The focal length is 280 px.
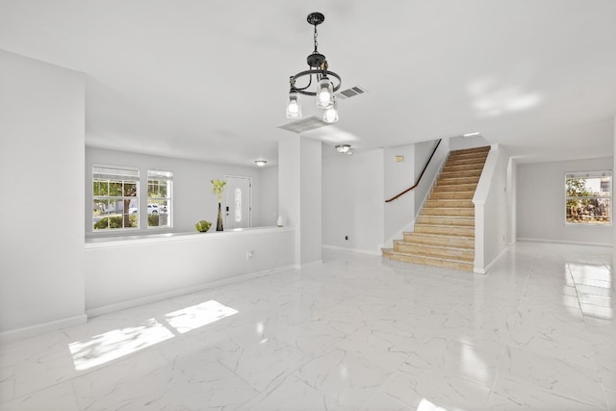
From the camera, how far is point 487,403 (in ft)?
5.41

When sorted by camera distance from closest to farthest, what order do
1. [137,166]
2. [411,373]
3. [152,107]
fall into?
[411,373] → [152,107] → [137,166]

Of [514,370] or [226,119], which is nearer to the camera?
[514,370]

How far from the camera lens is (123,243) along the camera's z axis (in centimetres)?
317

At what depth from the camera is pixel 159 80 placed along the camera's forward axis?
114 inches

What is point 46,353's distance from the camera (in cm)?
222

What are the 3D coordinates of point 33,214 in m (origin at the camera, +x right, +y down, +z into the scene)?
(-2.48, 0.08, 2.50)

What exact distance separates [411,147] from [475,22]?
4600 millimetres

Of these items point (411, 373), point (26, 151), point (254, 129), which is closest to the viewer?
point (411, 373)

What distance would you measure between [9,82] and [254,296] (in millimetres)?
3197

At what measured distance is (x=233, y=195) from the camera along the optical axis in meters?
9.07

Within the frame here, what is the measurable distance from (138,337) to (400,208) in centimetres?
564

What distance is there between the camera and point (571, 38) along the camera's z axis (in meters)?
2.16

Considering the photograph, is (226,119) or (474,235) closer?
(226,119)

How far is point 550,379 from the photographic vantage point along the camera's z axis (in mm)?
1870

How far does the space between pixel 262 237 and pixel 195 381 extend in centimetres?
294

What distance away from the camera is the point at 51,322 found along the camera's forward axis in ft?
8.52

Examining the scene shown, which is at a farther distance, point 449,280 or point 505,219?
point 505,219

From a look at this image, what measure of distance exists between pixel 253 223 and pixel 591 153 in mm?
9670

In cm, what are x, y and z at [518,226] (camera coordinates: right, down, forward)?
(687, 69, 904)

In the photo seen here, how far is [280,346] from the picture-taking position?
91.7 inches

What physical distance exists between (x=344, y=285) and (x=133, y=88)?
3.69 metres

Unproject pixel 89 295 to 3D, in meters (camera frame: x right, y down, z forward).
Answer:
(-2.33, 0.96, 2.95)
